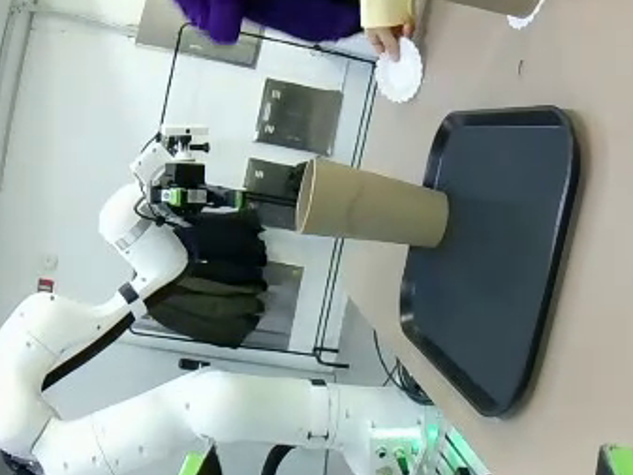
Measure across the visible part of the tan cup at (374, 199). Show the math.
Real size ≈ 7.1 cm
Opposite edges: (365, 239), (381, 175)
Apparent size = sqrt((381 - 365)^2 + (239 - 175)^2) = 66 px
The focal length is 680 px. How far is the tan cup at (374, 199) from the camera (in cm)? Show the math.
Distance = focal length * real size / apparent size = 680 * 7.1 / 66 = 73.2 cm
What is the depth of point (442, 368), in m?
0.673
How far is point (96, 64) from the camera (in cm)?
396.9
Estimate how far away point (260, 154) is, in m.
4.338
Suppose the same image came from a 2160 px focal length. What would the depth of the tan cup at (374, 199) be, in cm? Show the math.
Distance = focal length * real size / apparent size = 2160 * 7.1 / 66 = 232.4 cm
